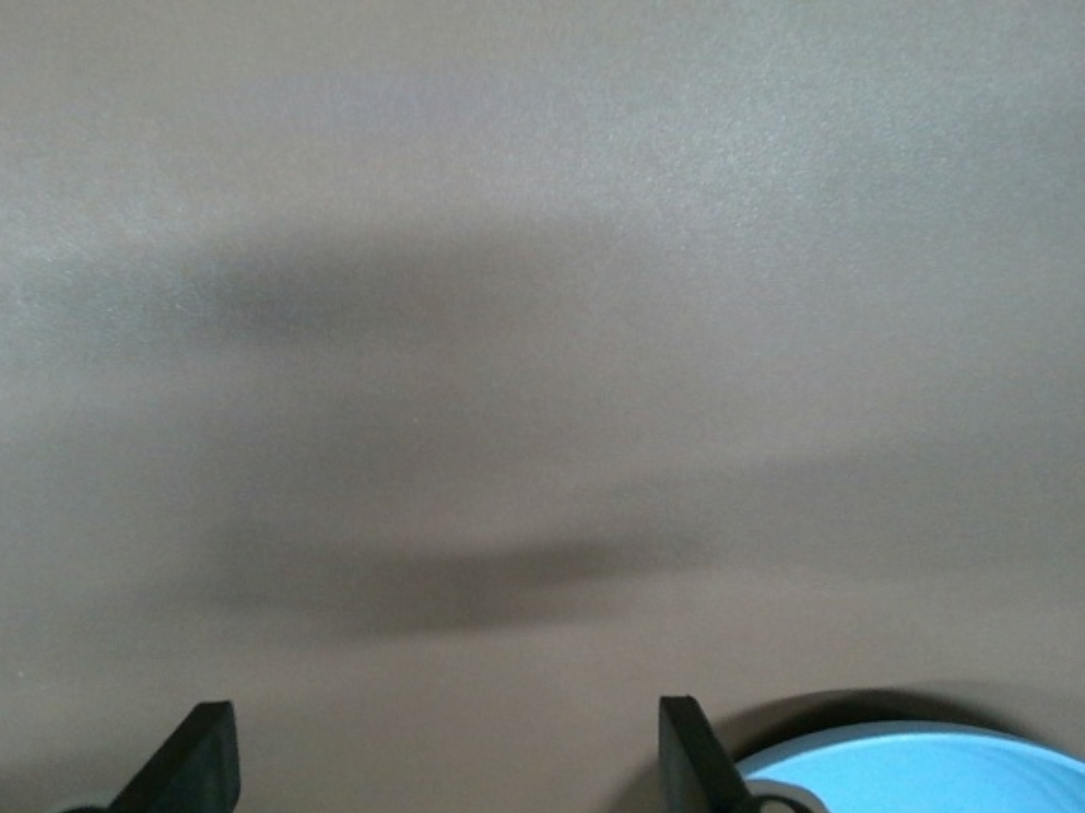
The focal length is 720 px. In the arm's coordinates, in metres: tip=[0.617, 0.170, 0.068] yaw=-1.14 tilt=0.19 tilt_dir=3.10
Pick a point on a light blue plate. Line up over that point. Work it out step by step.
Light blue plate: at (900, 797)
Going straight down, the gripper lands at: (479, 570)
Offset right in the picture ≈ 0.143 m
Offset up in the picture ≈ -0.081 m
Picture right, in the arm's axes = (cos(yaw), sin(yaw)) = (cos(-1.14), sin(-1.14)) = (0.418, -0.909)
Picture up, in the arm's axes = (-sin(yaw), cos(yaw)) = (0.909, 0.418)
Move = offset right * picture right + offset up * picture up = 0.143 * (0.418, -0.909) + (-0.081) * (0.909, 0.418) = (-0.014, -0.164) m
Goal = tip + move = (0.617, 0.170) + (-0.014, -0.164) = (0.603, 0.006) m
Distance to move = sqrt((-0.014)^2 + (-0.164)^2) = 0.165 m
Lined up already (within 0.02 m)? 0.165 >= 0.02, so no
